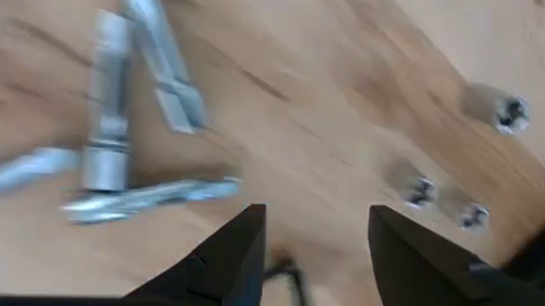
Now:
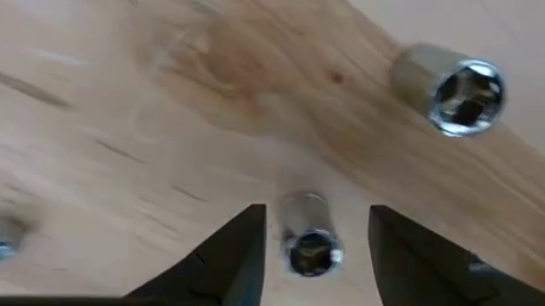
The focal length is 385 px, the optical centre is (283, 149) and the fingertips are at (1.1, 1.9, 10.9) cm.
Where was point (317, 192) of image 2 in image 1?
[412, 165]
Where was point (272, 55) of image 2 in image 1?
[405, 83]
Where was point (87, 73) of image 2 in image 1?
[303, 82]
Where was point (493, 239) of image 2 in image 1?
[500, 204]
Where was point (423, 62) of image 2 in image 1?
[482, 95]
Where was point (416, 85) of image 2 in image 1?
[479, 107]
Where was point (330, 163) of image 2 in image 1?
[422, 147]
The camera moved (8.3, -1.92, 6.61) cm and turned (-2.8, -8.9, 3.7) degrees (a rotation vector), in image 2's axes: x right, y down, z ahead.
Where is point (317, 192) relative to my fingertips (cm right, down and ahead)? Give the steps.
In image 1: (412, 165)
Lens distortion: small
Without the rotation = (412, 165) rotated by (2.8, 8.9, -3.7) degrees = (483, 136)
Shift in x = 483 - 317 = 166 px
Pixels from centre = 483 - 283 = 200 px
Depth = (focal length * move right - pixels from centre * move ahead) / shift = (385 * 8.3 - 200 * 6.61) / 166 = (3195.5 - 1322) / 166 = 1873.5 / 166 = 11.3 cm
Right of the camera = (x - centre x) * depth / focal length = (317 - 283) * 11.3 / 385 = 1.0 cm
Down from the camera = (y - centre y) * depth / focal length = (192 - 149) * 11.3 / 385 = 1.3 cm
From the fingertips = (right, down, depth) - fingertips = (1.0, 1.3, 11.3) - (1.1, 1.9, 10.9) = (-0.1, -0.6, 0.4) cm
Between the fingers? maybe
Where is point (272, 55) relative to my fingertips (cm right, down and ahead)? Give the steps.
In image 1: (405, 83)
Lens distortion: small
Without the rotation = (405, 83) rotated by (2.8, 8.9, -3.7) degrees = (471, 48)
Shift in x = 471 - 272 = 199 px
Pixels from centre = 471 - 283 = 188 px
Depth = (focal length * move right - pixels from centre * move ahead) / shift = (385 * 8.3 - 188 * 6.61) / 199 = (3195.5 - 1242.68) / 199 = 1952.82 / 199 = 9.8 cm
Right of the camera = (x - centre x) * depth / focal length = (272 - 283) * 9.8 / 385 = -0.3 cm
Down from the camera = (y - centre y) * depth / focal length = (55 - 149) * 9.8 / 385 = -2.4 cm
From the fingertips = (right, down, depth) - fingertips = (-0.3, -2.4, 9.8) - (1.1, 1.9, 10.9) = (-1.4, -4.3, -1.1) cm
Between the fingers? no
